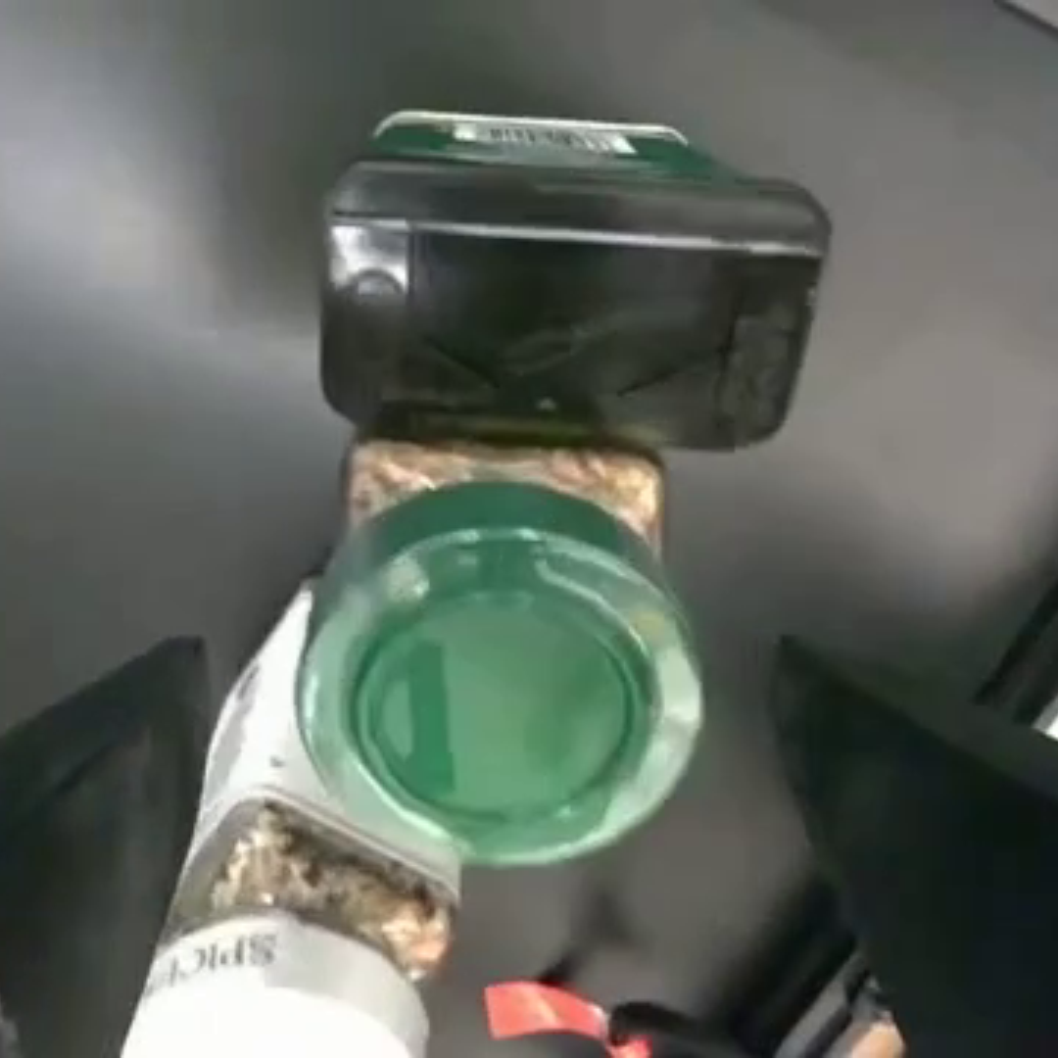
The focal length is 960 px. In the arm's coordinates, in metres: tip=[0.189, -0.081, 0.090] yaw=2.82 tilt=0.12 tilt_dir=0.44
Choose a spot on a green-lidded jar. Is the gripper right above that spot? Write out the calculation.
Green-lidded jar: pixel (504, 683)
Spot straight below the gripper: (516, 684)
Error right in the picture ~ -0.001 m
Error up in the picture ~ 0.005 m
Picture right, in the arm's axes = (cos(yaw), sin(yaw)) = (cos(2.82), sin(2.82)) = (-0.949, 0.316)
Picture up, in the arm's axes = (-sin(yaw), cos(yaw)) = (-0.316, -0.949)
Move = error right * picture right + error up * picture up = -0.001 * (-0.949, 0.316) + 0.005 * (-0.316, -0.949) = (-0.001, -0.005) m
New position = tip + move = (0.189, -0.081) + (-0.001, -0.005) = (0.188, -0.086) m
Distance to move = sqrt((-0.001)**2 + (-0.005)**2) = 0.005 m
Lined up (within 0.02 m)? 0.005 < 0.02, so yes
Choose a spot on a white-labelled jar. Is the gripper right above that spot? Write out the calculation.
White-labelled jar: pixel (298, 927)
Spot straight below the gripper: (516, 684)
Error right in the picture ~ -0.029 m
Error up in the picture ~ -0.049 m
Picture right, in the arm's axes = (cos(yaw), sin(yaw)) = (cos(2.82), sin(2.82)) = (-0.949, 0.316)
Picture up, in the arm's axes = (-sin(yaw), cos(yaw)) = (-0.316, -0.949)
Move = error right * picture right + error up * picture up = -0.029 * (-0.949, 0.316) + (-0.049) * (-0.316, -0.949) = (0.043, 0.037) m
New position = tip + move = (0.189, -0.081) + (0.043, 0.037) = (0.232, -0.044) m
Distance to move = sqrt(0.043**2 + 0.037**2) = 0.057 m
Lined up (within 0.02 m)? 0.057 >= 0.02, so no
